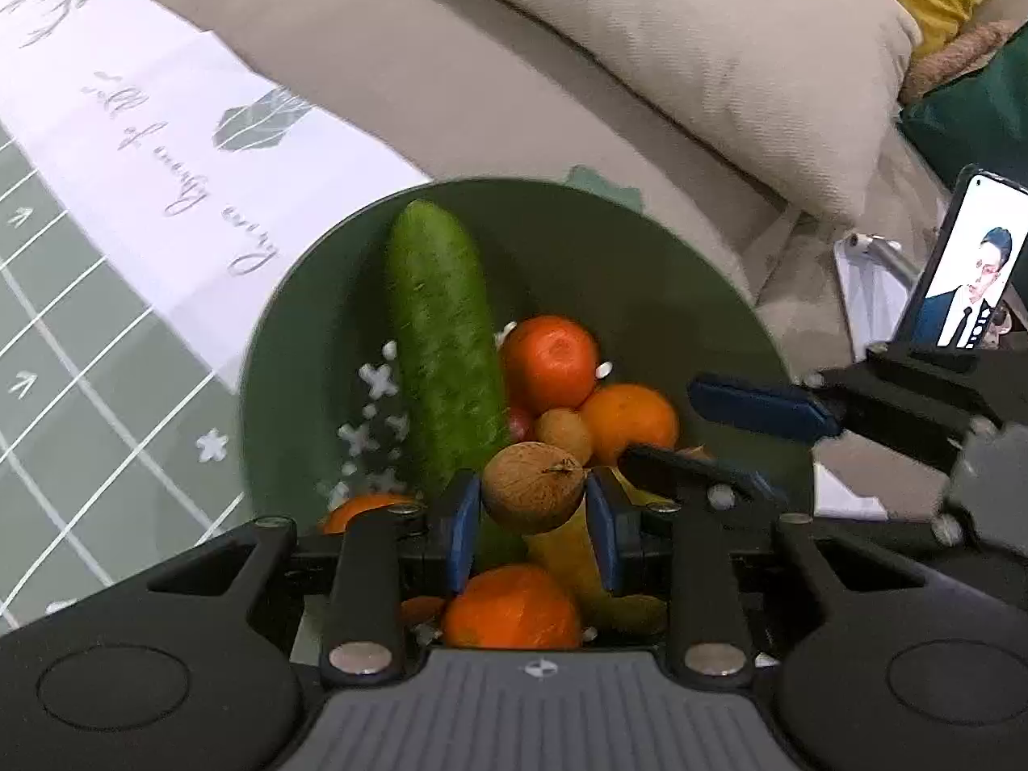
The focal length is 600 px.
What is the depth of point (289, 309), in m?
0.179
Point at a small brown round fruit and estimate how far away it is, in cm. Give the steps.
Location: (534, 483)
Edges: (482, 475), (579, 501)
Size in pixels = √((579 - 482)² + (501 - 475)²) = 100 px
Physical size ≈ 2.5 cm
Distance = focal length × physical size / size in pixels = 600 × 2.5 / 100 = 15.0 cm
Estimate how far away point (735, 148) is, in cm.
35.6
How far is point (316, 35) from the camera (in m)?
0.351
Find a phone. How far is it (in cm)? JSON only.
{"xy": [955, 298], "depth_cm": 28.5}
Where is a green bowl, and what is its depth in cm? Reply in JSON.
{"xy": [323, 425], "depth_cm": 21.5}
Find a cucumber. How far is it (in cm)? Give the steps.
Location: (448, 363)
Edges: (398, 351), (493, 337)
Size in pixels = √((493 - 398)² + (351 - 337)²) = 96 px
Physical size ≈ 3.3 cm
Distance = focal length × physical size / size in pixels = 600 × 3.3 / 96 = 20.6 cm
